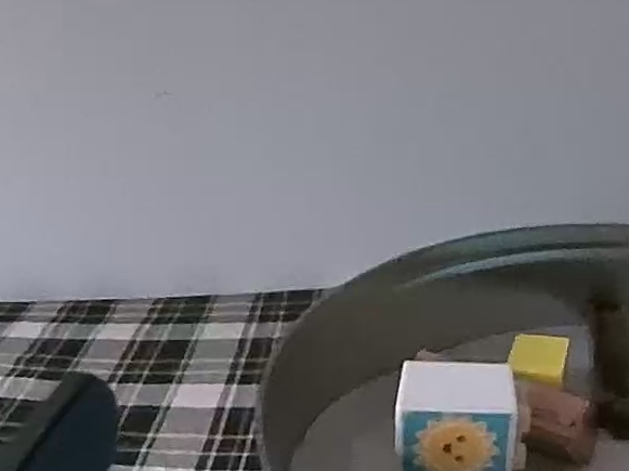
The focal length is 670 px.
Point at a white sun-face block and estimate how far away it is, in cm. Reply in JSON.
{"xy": [460, 415], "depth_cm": 19.9}
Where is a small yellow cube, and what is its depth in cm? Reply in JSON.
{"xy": [538, 356], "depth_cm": 27.5}
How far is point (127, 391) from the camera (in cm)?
32.7
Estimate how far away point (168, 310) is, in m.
0.420
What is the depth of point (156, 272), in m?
0.436
